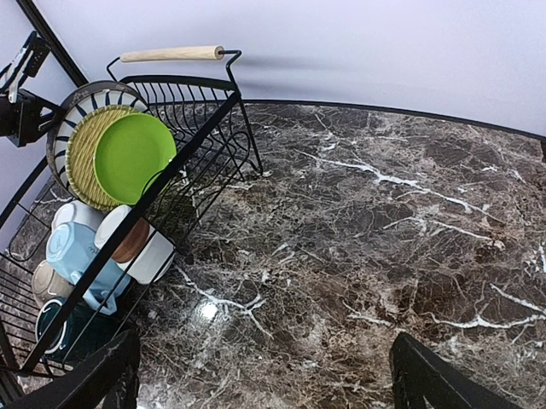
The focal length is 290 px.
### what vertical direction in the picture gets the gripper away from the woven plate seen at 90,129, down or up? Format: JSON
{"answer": "down"}

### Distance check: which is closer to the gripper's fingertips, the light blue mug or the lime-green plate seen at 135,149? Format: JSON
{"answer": "light blue mug"}

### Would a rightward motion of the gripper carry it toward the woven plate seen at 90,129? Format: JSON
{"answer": false}

